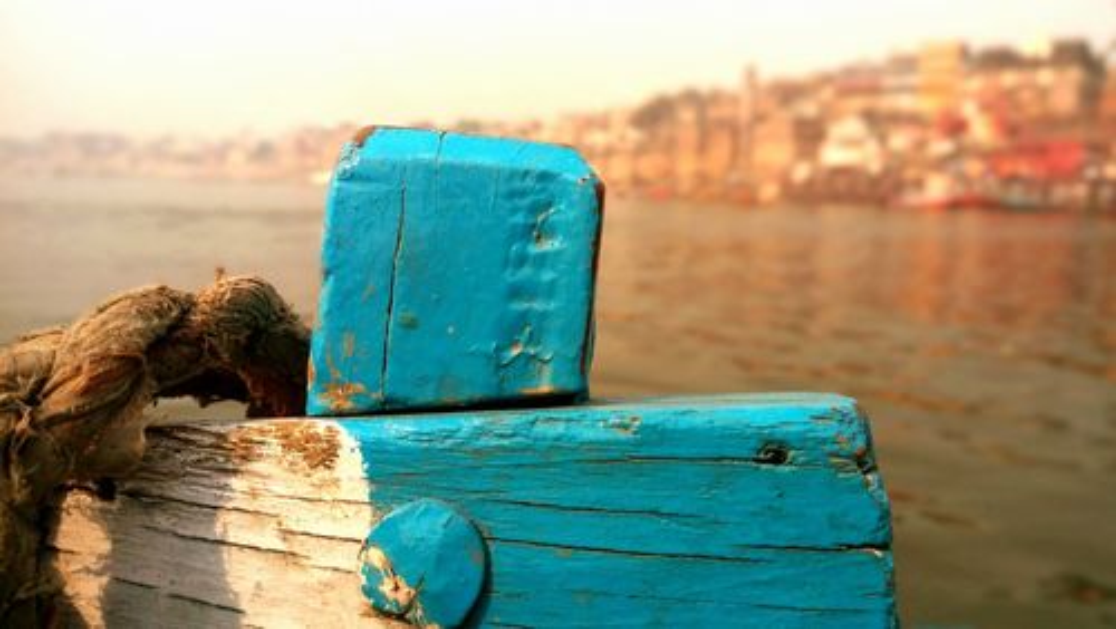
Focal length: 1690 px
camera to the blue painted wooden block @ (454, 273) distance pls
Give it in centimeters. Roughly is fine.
47 centimeters

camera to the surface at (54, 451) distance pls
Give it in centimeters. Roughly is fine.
47 centimeters

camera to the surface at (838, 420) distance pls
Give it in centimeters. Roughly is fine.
45 centimeters

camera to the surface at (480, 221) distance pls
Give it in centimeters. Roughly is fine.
47 centimeters

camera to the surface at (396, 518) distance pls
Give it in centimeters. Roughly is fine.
46 centimeters

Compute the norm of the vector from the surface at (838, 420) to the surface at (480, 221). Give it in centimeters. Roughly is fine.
11 centimeters

